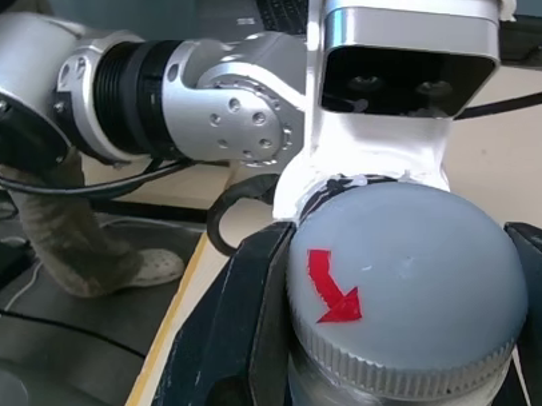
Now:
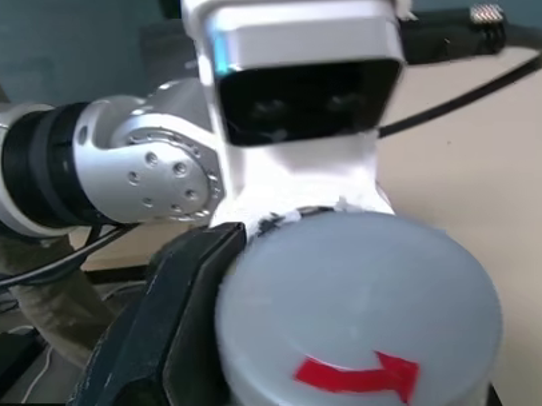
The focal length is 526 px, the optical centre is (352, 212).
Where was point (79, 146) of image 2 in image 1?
[168, 82]
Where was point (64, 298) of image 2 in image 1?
[66, 220]
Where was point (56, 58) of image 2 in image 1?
out of view
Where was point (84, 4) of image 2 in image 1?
out of view
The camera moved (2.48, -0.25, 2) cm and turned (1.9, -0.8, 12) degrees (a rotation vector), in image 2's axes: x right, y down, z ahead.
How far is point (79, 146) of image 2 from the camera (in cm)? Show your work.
In image 1: (168, 82)
Lens distortion: small
With the camera's turn undone = (168, 82) rotated by (-1.9, 0.8, -12) degrees = (156, 141)
Parallax in x = 156 - 79 = 77 px
Pixels from centre = 156 - 352 = -196 px
Depth = (focal length · move right - pixels from centre · move ahead) / parallax = (526 · 2.48 - (-196) · 2) / 77 = (1304.48 - (-392)) / 77 = 1696.48 / 77 = 22.0 cm
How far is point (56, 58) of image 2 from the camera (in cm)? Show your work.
In image 1: out of view, so can't triangulate
Depth by eye ≈ 103.0 cm
